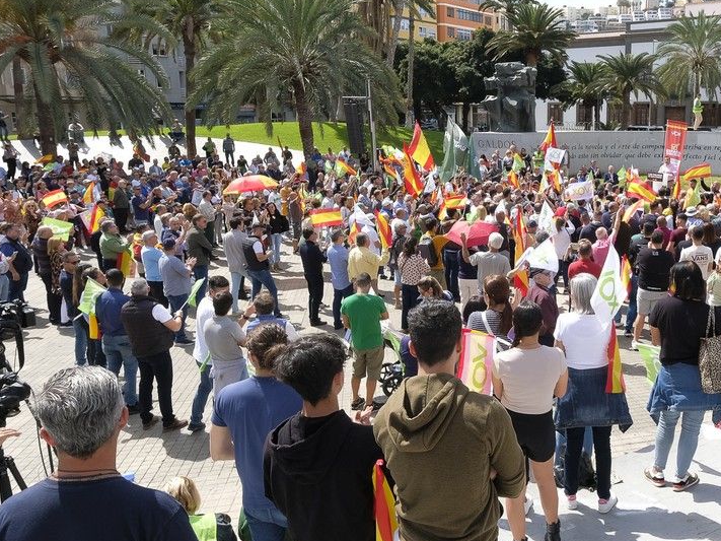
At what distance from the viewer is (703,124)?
197ft

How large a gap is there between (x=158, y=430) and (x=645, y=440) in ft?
16.2

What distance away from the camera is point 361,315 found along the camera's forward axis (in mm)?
7943

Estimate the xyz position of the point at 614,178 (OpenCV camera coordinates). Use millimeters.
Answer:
(10120, -3686, 30165)

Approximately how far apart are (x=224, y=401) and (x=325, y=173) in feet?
78.2

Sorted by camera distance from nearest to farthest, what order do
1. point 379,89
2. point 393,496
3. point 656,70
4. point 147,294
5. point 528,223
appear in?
point 393,496 < point 147,294 < point 528,223 < point 379,89 < point 656,70

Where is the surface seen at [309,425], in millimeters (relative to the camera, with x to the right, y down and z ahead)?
(-192, 600, 2994)

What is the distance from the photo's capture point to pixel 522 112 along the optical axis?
42.6m

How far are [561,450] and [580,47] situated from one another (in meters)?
62.8

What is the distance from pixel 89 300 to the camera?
27.2ft

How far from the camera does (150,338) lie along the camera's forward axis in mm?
7696

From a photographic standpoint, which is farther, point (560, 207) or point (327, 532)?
point (560, 207)

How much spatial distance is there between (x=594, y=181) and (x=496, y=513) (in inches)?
974

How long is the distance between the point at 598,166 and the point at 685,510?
34236 millimetres

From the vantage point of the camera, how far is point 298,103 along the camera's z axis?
96.3 feet

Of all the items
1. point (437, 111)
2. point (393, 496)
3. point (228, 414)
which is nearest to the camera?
point (393, 496)

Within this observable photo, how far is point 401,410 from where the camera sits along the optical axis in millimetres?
2759

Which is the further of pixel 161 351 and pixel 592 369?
pixel 161 351

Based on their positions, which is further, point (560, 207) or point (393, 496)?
point (560, 207)

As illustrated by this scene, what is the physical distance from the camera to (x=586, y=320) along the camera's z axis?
520cm

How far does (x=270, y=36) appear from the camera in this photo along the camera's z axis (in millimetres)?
27943

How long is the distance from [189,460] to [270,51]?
2298cm

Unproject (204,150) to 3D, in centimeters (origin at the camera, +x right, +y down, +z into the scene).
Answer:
(-744, -575, 3837)
